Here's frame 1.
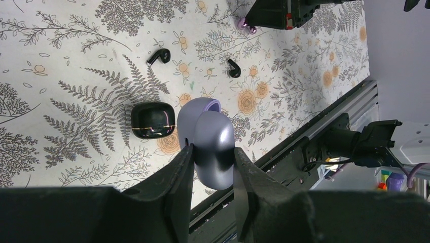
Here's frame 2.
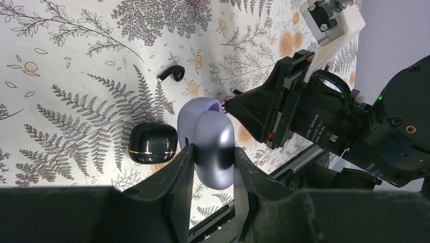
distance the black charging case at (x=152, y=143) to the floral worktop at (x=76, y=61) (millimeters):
100
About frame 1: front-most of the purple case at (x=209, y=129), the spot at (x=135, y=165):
purple case at (x=209, y=129)
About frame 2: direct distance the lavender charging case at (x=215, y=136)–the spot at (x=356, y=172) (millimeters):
428
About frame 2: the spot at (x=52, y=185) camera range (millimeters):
192
